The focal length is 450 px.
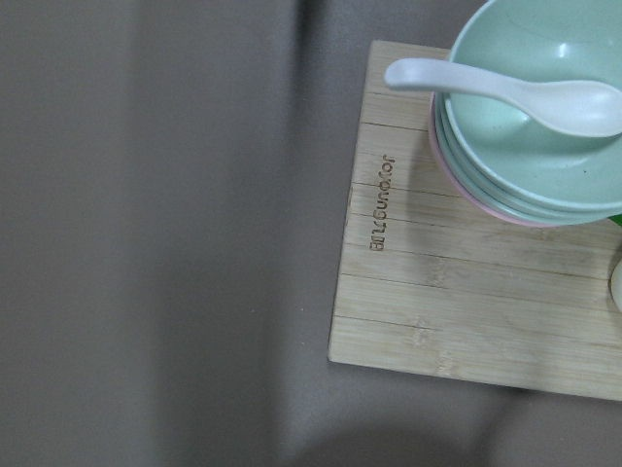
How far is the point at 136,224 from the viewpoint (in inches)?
13.48

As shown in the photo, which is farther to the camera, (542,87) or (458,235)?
(458,235)

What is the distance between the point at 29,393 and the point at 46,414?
2.1cm

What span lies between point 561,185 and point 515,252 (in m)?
0.079

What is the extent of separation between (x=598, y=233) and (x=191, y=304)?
0.999 ft

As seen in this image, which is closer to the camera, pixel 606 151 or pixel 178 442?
pixel 606 151

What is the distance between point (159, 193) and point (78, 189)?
0.063m

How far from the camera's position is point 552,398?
1.093ft

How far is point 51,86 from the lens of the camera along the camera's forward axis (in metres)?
0.347

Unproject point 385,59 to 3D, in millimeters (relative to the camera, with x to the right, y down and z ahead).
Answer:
(54, -127, 331)

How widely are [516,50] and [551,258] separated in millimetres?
150

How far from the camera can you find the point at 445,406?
334 millimetres

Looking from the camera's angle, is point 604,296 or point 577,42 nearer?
point 577,42

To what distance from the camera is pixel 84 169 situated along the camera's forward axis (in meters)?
0.345

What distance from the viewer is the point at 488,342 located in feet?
1.069

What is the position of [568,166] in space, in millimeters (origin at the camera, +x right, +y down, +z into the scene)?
(152, -39, 267)

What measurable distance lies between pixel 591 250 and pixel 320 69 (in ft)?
0.790

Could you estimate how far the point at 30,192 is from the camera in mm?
345

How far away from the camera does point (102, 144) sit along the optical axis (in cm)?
34.5

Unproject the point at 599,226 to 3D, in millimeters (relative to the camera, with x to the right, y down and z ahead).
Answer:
(209, -4, 327)

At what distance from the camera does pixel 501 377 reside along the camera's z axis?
1.068 feet
